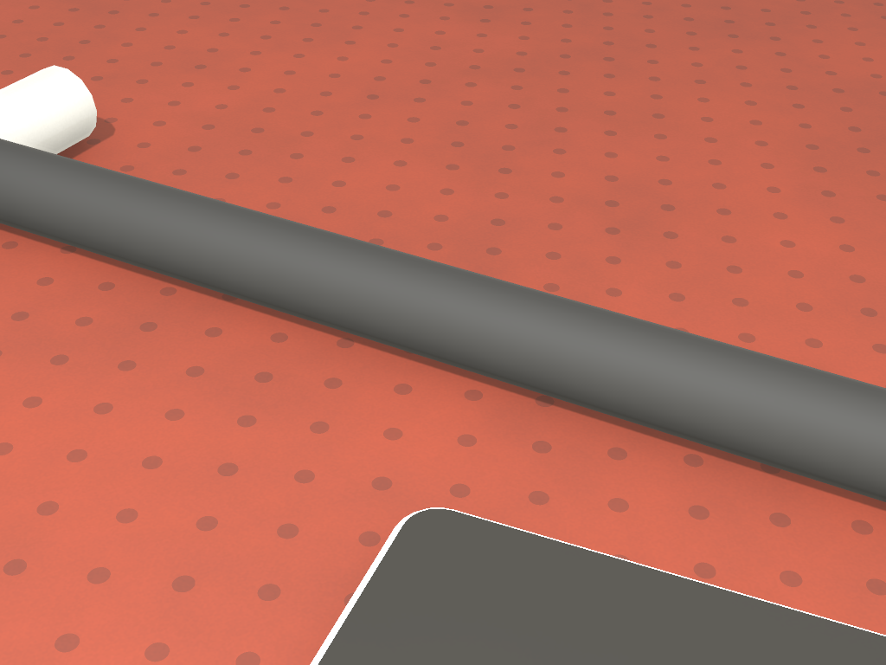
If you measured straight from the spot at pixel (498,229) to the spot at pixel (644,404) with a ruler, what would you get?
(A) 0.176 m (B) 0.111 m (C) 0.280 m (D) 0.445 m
(B) 0.111 m
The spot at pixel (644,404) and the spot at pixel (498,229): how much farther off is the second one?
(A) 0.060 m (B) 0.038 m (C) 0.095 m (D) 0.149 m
(C) 0.095 m
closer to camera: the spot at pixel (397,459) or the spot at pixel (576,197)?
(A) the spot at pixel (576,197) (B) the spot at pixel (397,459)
(B) the spot at pixel (397,459)
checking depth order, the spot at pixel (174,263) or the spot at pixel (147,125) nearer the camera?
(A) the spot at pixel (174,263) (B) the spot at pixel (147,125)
(A) the spot at pixel (174,263)
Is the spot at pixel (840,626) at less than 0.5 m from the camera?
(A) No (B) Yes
(B) Yes
